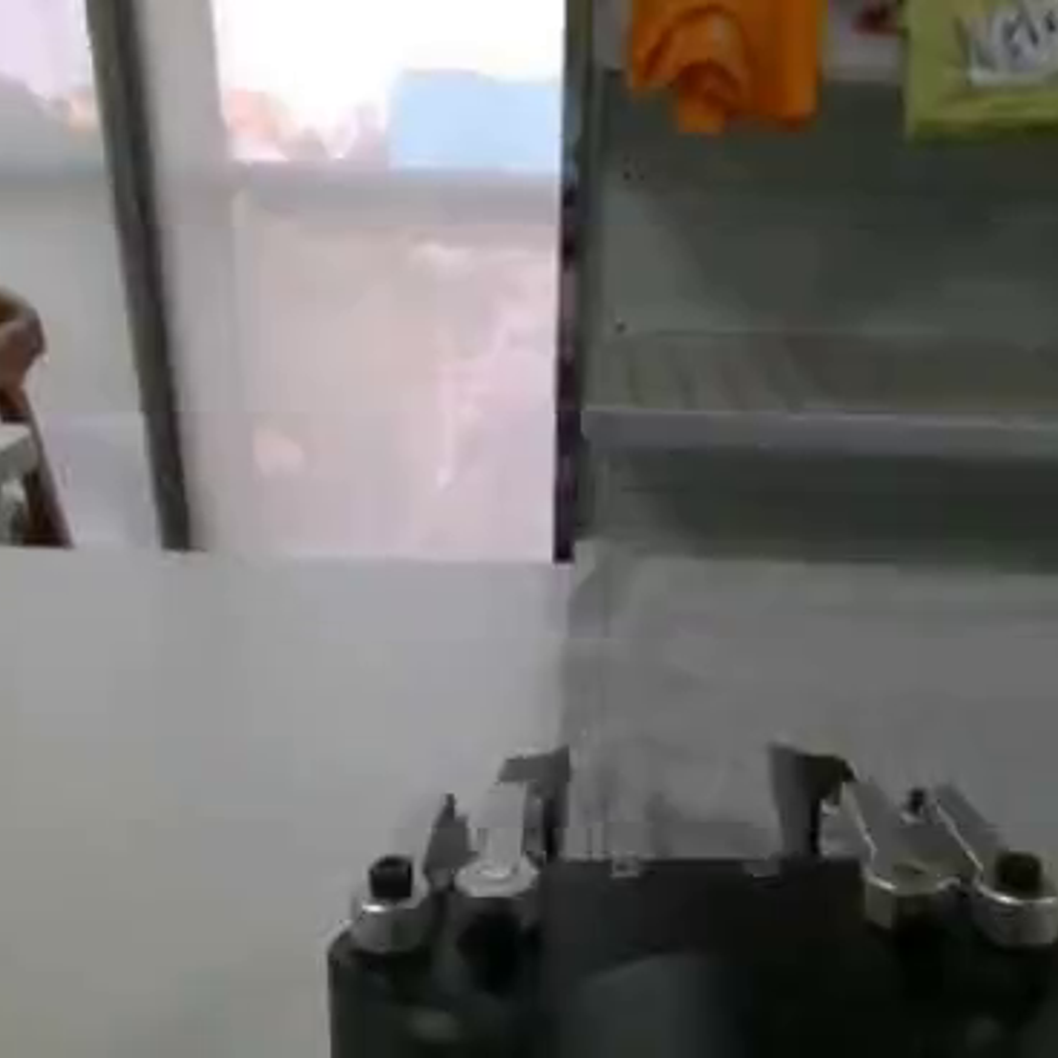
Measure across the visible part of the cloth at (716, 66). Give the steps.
True size ≈ 17.6 cm
Opposite edges: (628, 66), (817, 66)
Size in pixels = 817 - 628 = 189 px
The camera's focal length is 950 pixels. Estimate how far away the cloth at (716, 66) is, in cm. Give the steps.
Depth = focal length * true size / size in pixels = 950 * 17.6 / 189 = 88.5 cm
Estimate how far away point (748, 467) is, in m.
1.400
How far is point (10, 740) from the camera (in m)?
0.318
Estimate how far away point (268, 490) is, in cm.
166.2
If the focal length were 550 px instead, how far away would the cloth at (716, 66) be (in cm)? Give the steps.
Depth = focal length * true size / size in pixels = 550 * 17.6 / 189 = 51.2 cm
